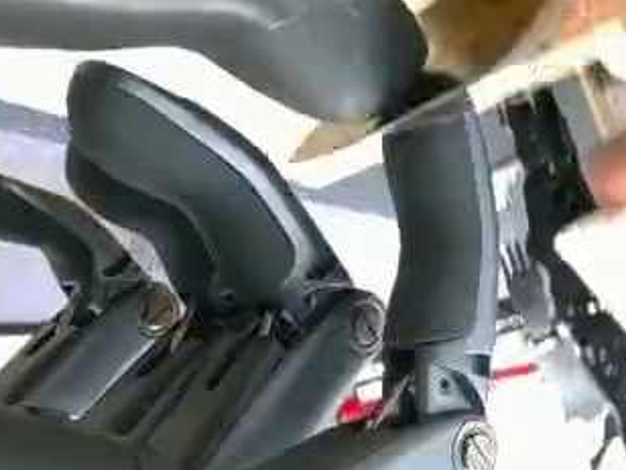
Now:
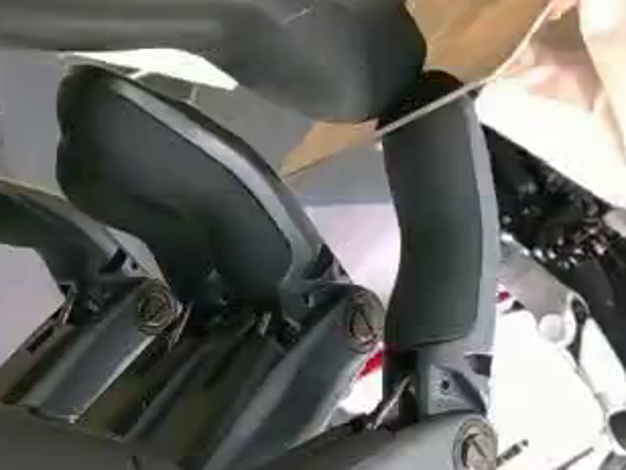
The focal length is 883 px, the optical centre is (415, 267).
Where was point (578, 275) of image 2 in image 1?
[622, 387]
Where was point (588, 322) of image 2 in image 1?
[616, 441]
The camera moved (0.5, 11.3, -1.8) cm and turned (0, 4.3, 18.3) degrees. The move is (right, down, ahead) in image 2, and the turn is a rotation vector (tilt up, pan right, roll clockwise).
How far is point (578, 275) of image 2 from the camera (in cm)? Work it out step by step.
In image 1: (622, 387)
Lens distortion: small
With the camera's turn undone = (622, 387) rotated by (0, -4.3, -18.3) degrees = (581, 326)
Parallax in y = 326 - 275 = 51 px
Pixels from centre = 326 - 267 = 59 px
Depth = (focal length * move down - pixels from centre * move ahead) / parallax = (883 * 11.3 - 59 * (-1.8)) / 51 = (9977.9 - (-106.2)) / 51 = 10084.1 / 51 = 197.7 cm
